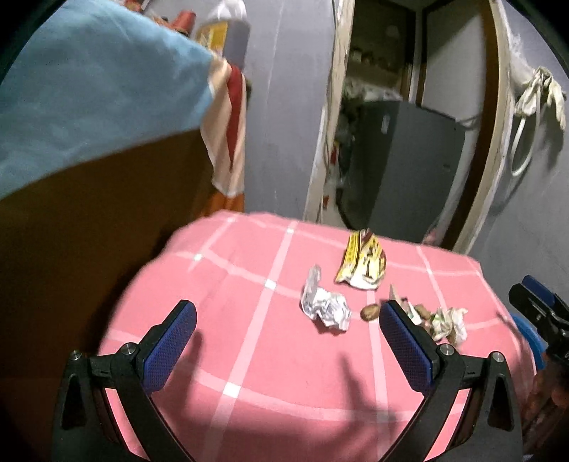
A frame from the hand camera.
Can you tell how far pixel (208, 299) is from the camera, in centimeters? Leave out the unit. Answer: 15.9
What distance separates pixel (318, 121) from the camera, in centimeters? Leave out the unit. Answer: 54.1
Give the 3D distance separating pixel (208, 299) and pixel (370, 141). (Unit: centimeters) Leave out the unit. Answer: 123.2
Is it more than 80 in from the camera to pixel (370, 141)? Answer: no
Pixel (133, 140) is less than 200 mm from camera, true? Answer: yes
